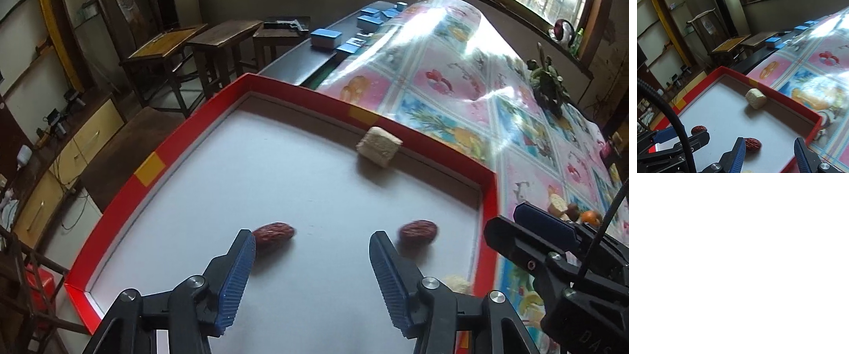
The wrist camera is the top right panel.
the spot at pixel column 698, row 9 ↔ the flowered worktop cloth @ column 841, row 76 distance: 1.9 metres
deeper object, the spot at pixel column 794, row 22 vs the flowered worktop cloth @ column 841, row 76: The spot at pixel column 794, row 22
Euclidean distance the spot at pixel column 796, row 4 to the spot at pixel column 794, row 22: 0.2 metres
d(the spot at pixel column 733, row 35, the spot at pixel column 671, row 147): 1.8 metres
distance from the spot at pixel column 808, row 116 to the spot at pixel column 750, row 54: 1.4 metres
